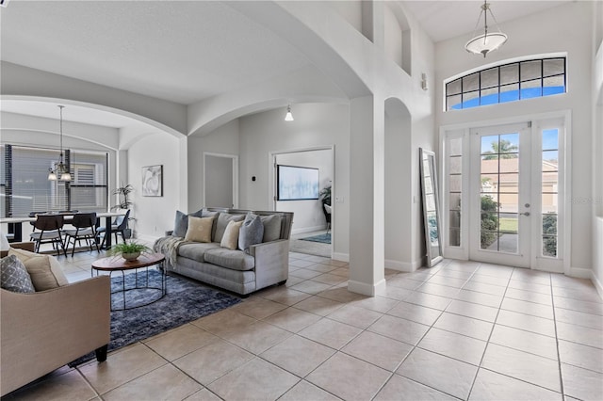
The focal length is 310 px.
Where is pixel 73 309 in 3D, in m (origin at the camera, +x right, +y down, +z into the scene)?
(-1.51, 0.72, 2.03)

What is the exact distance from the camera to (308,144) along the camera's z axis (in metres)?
6.16

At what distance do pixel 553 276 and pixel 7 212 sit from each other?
10602mm

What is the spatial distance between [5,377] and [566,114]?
6.45 m

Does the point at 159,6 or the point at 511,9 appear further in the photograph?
the point at 511,9

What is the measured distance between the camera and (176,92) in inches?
215

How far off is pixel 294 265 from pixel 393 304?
7.02 feet

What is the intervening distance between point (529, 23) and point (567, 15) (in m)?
0.45

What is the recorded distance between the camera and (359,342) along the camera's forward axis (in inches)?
99.9

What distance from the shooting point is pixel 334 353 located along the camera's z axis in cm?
237

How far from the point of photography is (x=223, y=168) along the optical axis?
26.5 ft

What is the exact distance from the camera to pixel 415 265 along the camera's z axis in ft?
15.5

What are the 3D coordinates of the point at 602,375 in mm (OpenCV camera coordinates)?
(2043, 1186, 2078)

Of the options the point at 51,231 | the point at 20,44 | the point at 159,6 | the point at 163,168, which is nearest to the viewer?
the point at 159,6

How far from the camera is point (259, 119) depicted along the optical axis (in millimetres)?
7090

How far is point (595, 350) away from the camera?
239 centimetres

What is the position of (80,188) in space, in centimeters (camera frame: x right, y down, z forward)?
(-581, -31, 805)

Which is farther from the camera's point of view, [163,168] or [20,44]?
[163,168]

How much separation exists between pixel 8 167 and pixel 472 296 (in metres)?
9.45

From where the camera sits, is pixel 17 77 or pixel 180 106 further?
pixel 180 106

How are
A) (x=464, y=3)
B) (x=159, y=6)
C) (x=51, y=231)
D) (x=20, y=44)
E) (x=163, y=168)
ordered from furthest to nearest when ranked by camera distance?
(x=163, y=168), (x=51, y=231), (x=464, y=3), (x=20, y=44), (x=159, y=6)

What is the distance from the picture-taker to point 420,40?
499cm

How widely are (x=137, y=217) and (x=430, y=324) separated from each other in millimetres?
7871
